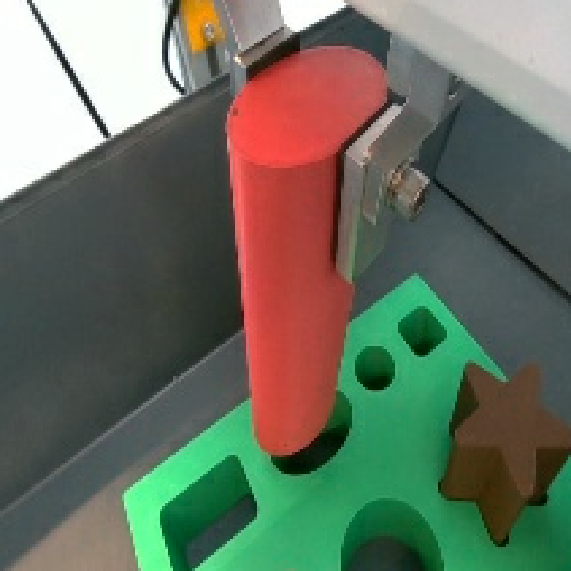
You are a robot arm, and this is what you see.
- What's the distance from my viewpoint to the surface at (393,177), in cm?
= 10.8
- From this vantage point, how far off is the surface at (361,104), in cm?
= 11.8
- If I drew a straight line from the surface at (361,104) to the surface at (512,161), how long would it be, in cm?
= 31.5
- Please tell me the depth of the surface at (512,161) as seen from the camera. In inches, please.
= 14.6
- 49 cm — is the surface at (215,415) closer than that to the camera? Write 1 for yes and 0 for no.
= 1
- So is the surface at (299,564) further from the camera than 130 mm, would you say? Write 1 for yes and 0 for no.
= 1
